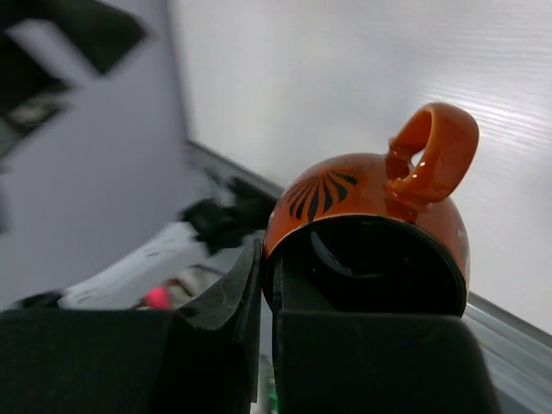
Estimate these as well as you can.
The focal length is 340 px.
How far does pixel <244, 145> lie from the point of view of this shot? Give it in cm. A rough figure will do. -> 61 cm
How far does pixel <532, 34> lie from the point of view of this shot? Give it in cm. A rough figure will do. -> 25 cm
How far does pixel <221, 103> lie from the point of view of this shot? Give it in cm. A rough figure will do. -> 62 cm
